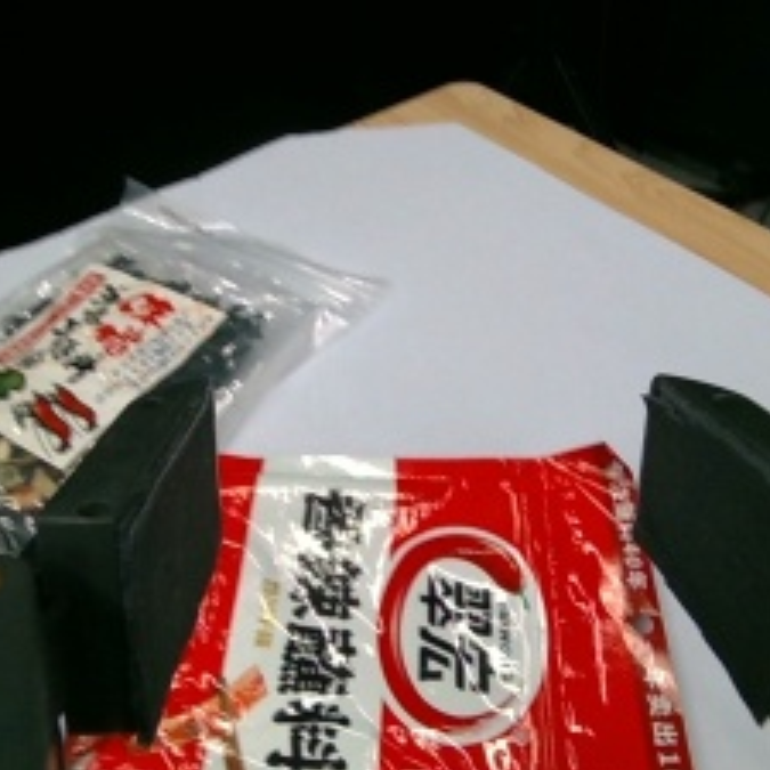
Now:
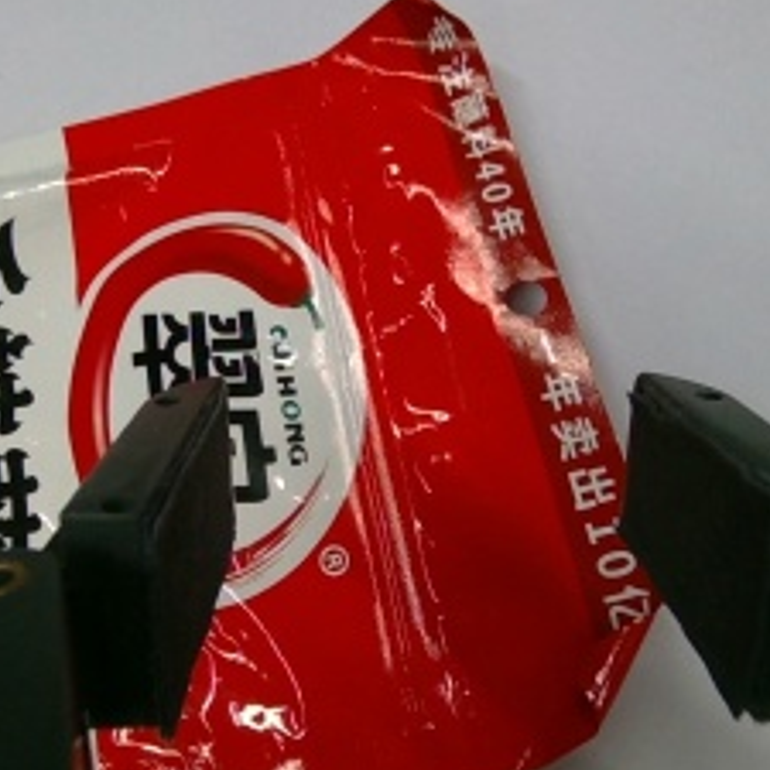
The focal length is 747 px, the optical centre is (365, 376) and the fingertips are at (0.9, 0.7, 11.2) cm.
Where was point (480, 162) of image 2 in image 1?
[627, 543]
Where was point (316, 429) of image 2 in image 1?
[517, 664]
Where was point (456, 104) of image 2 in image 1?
[616, 506]
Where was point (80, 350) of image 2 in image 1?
[389, 584]
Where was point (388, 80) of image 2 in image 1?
[581, 483]
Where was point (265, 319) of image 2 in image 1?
[496, 596]
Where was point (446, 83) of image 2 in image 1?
[613, 495]
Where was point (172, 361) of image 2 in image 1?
[443, 605]
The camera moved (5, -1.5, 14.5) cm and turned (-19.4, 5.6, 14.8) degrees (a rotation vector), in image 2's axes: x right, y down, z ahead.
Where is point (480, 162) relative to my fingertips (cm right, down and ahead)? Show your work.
Same point in image 1: (627, 543)
Lens distortion: too large to triangulate
Depth by eye ≈ 15.6 cm
Right of the camera = (x − centre x) × depth ÷ focal length = (480 − 365) × 15.6 ÷ 747 = 2.4 cm
Down from the camera = (y − centre y) × depth ÷ focal length = (162 − 376) × 15.6 ÷ 747 = -4.5 cm
Offset = (right, down, depth) − fingertips = (2.4, -4.5, 15.6) − (0.9, 0.7, 11.2) = (1.5, -5.2, 4.4) cm
Between the fingers? no
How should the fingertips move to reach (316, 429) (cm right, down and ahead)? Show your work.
Same point in image 1: (517, 664)
Lens distortion: small
With the camera's turn undone = (517, 664) rotated by (19.4, -5.6, -14.8) degrees = (468, 363)
Disparity in x = 468 − 316 = 152 px
Pixels from centre = 468 − 365 = 103 px
Depth = (focal length × move right − pixels from centre × move ahead) ÷ disparity = (747 × 5 − 103 × 14.5) ÷ 152 = (3735 − 1493.5) ÷ 152 = 2241.5 ÷ 152 = 14.7 cm
Right of the camera = (x − centre x) × depth ÷ focal length = (316 − 365) × 14.7 ÷ 747 = -1.0 cm
Down from the camera = (y − centre y) × depth ÷ focal length = (429 − 376) × 14.7 ÷ 747 = 1.0 cm
Offset = (right, down, depth) − fingertips = (-1.0, 1.0, 14.7) − (0.9, 0.7, 11.2) = (-1.9, 0.3, 3.5) cm
Between the fingers? no
